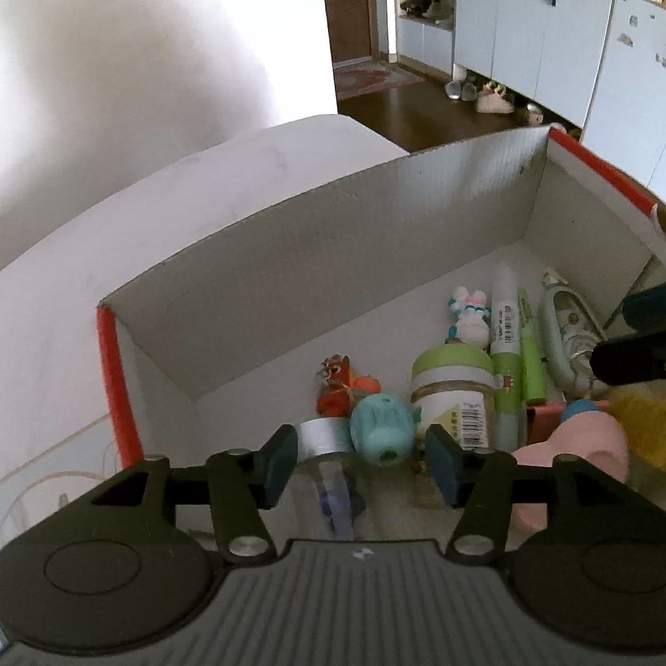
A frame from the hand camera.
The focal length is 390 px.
[request] To push the green-lidded jar off the nearer of the photo's left and right edges, which side of it do I poke, left or right?
[reply] Left
[request] If this image were displayed mirrored, would the green-lidded jar show up on the right or left half?
[reply] Left
